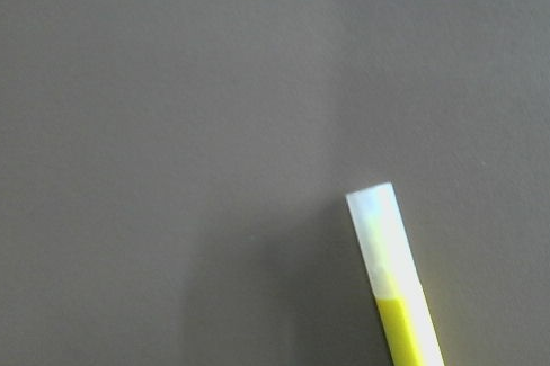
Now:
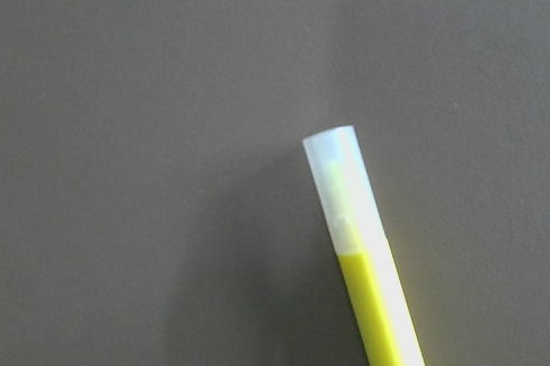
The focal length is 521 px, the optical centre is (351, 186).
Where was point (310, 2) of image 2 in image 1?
[353, 70]
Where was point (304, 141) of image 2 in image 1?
[347, 196]
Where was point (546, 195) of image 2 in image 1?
out of view
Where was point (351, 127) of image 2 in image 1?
[390, 185]
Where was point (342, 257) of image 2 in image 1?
[379, 300]
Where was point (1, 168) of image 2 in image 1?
[75, 215]
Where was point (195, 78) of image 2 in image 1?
[250, 137]
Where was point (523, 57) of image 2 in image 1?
[543, 121]
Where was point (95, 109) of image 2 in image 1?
[160, 164]
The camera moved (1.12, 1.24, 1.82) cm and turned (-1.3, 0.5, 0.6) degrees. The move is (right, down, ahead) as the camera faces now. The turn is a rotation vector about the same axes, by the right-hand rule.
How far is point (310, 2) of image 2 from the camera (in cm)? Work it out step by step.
Same point in image 1: (353, 70)
Lens distortion: small
Without the rotation = (353, 70) rotated by (1.3, -0.5, -0.6) degrees = (347, 58)
Shift in y = 58 − 2 = 56 px
Pixels from centre = 58 − 186 = -128 px
Depth = (focal length × move down − pixels from centre × move ahead) / shift = (521 × 1.24 − (-128) × 1.82) / 56 = (646.04 − (-232.96)) / 56 = 879 / 56 = 15.7 cm
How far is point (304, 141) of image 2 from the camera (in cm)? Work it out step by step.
Same point in image 1: (347, 196)
Lens distortion: small
Without the rotation = (347, 196) rotated by (1.3, -0.5, -0.6) degrees = (342, 184)
Shift in y = 184 − 141 = 43 px
Pixels from centre = 184 − 186 = -2 px
Depth = (focal length × move down − pixels from centre × move ahead) / shift = (521 × 1.24 − (-2) × 1.82) / 43 = (646.04 − (-3.64)) / 43 = 649.68 / 43 = 15.1 cm
